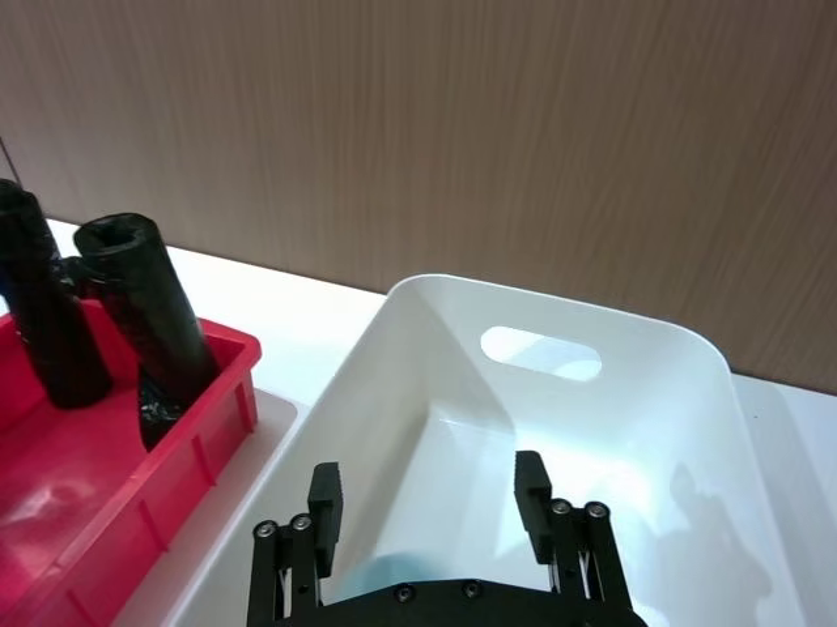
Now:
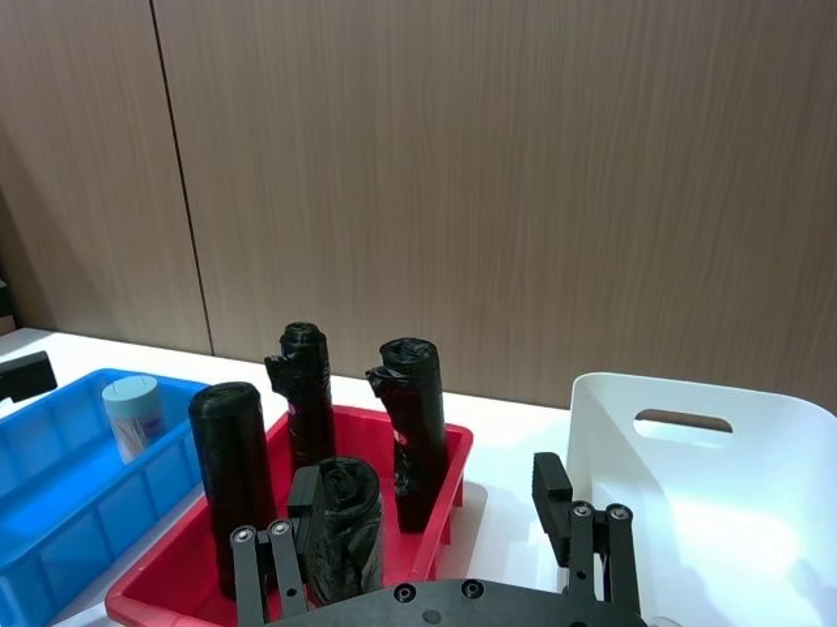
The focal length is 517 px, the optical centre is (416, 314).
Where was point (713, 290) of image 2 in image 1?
[628, 166]
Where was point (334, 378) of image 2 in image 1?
[173, 248]
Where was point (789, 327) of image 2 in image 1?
[717, 223]
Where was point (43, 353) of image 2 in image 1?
out of view
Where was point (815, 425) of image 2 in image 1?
[701, 366]
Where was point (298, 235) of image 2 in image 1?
[96, 52]
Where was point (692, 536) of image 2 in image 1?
hidden
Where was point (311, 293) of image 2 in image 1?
[129, 137]
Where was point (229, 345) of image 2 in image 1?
[50, 200]
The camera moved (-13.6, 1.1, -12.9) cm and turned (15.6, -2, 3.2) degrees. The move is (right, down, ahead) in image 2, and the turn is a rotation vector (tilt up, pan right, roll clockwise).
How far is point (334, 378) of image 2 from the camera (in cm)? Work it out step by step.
In image 1: (173, 248)
Lens distortion: small
With the camera's turn undone = (173, 248) rotated by (-15.6, 2, -3.2) degrees = (194, 403)
Shift in x = 194 - 334 = -140 px
Pixels from centre = 194 - 416 = -222 px
Depth = (focal length * move right - pixels from centre * move ahead) / shift = (517 * (-13.6) - (-222) * (-12.9)) / (-140) = (-7031.2 - 2863.8) / (-140) = -9895 / (-140) = 70.7 cm
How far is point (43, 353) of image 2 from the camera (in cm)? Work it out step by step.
In image 1: out of view, so can't triangulate
Estimated depth ≈ 23.1 cm
